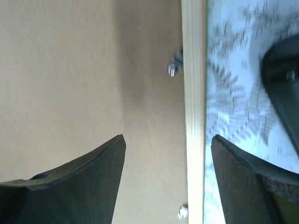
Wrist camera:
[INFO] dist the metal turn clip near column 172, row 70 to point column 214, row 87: 4 centimetres
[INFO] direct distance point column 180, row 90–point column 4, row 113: 21 centimetres
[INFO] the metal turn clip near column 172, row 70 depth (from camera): 16 centimetres
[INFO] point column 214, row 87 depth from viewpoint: 16 centimetres
